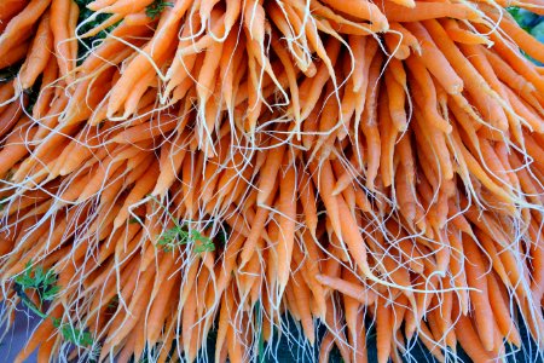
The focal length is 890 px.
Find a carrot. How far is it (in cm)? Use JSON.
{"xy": [287, 225], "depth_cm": 82.4}
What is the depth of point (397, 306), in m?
0.85
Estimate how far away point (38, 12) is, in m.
0.88
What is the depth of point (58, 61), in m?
0.86
